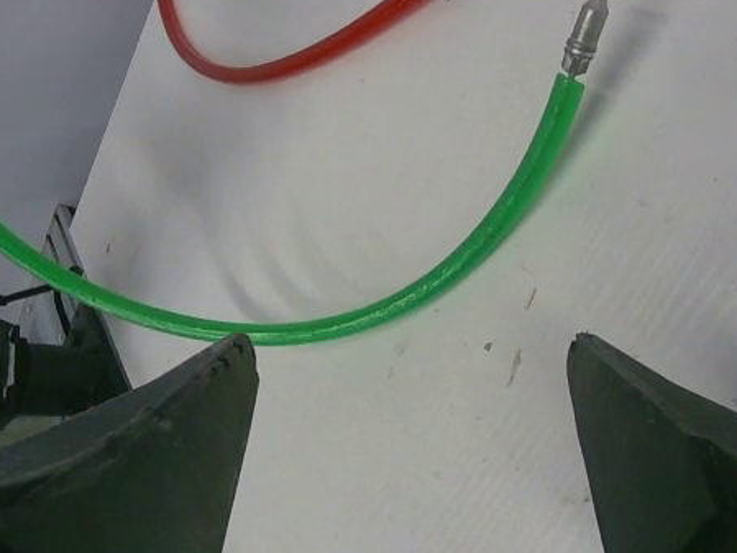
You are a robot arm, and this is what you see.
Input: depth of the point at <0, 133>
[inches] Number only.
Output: 30
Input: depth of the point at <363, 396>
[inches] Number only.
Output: 13
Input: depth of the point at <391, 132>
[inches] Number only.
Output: 14
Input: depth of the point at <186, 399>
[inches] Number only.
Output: 4
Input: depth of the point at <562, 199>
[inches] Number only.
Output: 10
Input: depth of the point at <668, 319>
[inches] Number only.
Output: 8
